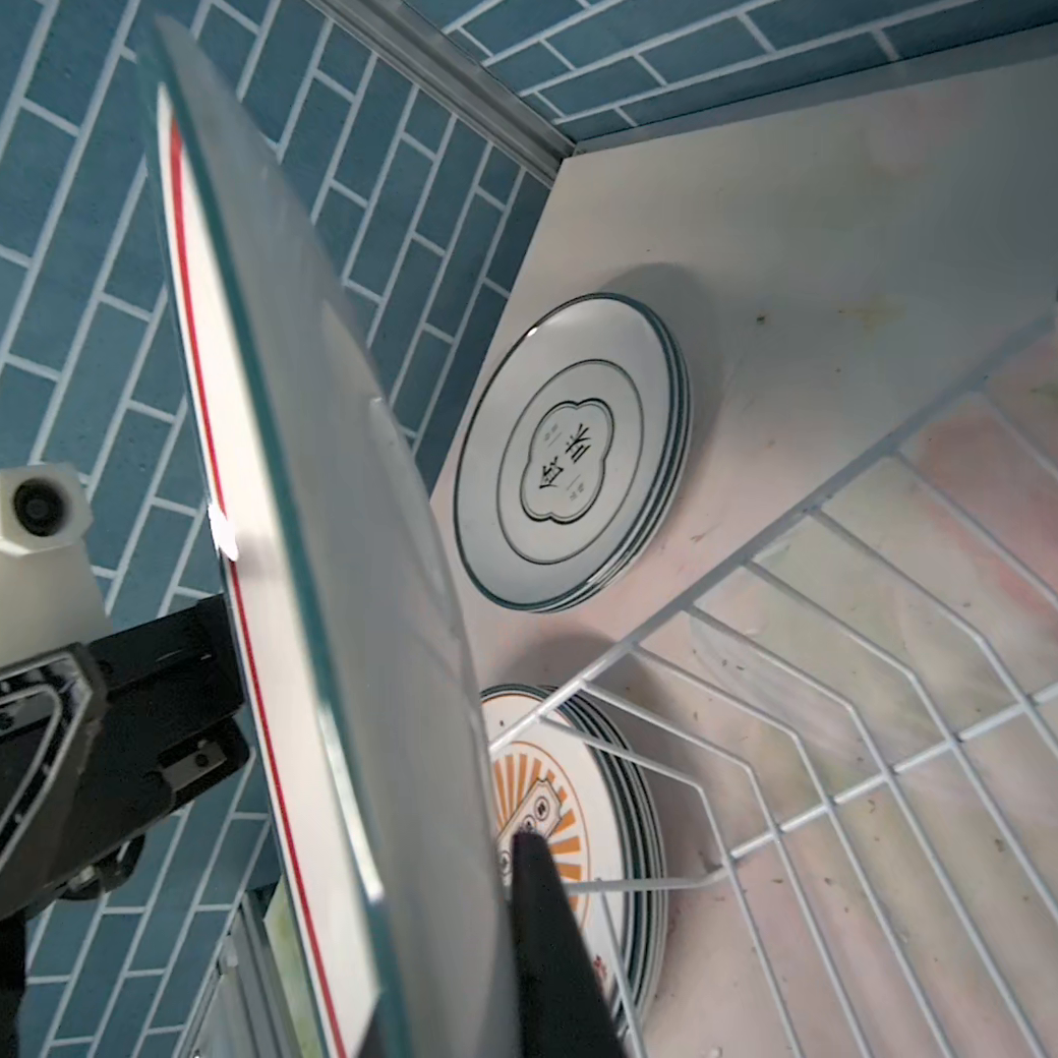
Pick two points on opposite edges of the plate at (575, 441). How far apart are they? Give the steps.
True size: about 19.6 cm
Opposite edges: (522, 609), (621, 297)
Apparent size = sqrt((621 - 522)^2 + (609 - 297)^2) = 327 px
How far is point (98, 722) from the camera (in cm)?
19.7
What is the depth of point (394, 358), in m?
0.634
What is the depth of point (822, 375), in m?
0.349
